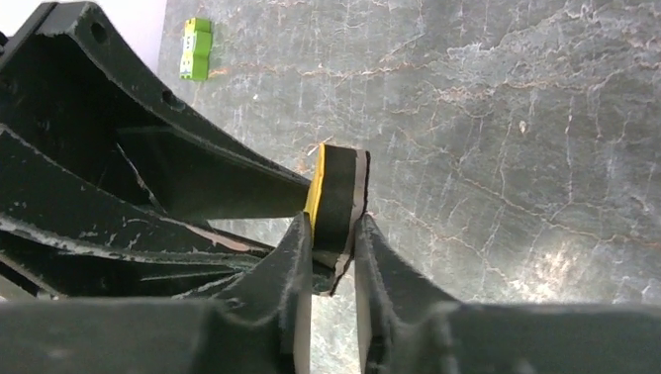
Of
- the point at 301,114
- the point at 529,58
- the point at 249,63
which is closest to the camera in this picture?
the point at 529,58

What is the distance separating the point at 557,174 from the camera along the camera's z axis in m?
0.173

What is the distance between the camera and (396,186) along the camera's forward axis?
0.814 feet

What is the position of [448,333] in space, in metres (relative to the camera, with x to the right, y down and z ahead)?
(0.010, 0.012, 0.034)

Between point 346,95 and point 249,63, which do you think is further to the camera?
point 249,63

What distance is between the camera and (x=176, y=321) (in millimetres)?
35

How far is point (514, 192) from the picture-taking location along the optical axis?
0.189 m

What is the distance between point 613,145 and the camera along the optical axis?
0.512ft

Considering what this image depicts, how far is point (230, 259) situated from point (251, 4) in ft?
1.096

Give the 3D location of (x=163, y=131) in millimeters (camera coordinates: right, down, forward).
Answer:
(-60, -20, 155)

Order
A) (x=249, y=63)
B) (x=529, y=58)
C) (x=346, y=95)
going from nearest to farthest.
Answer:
1. (x=529, y=58)
2. (x=346, y=95)
3. (x=249, y=63)

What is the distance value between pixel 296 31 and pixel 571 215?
0.830 ft

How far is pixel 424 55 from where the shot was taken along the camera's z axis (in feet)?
0.759

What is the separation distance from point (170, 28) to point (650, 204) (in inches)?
25.10

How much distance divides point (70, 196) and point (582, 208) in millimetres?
175

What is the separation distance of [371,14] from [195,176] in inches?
6.38

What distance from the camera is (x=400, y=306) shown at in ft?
0.238

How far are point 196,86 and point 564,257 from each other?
0.469m

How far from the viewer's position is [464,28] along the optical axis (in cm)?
21.0

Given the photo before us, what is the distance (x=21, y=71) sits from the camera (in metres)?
0.123

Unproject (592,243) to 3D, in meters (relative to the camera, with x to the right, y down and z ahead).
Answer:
(0.101, 0.022, 0.162)

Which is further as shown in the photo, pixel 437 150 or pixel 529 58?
pixel 437 150

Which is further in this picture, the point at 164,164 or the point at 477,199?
the point at 477,199
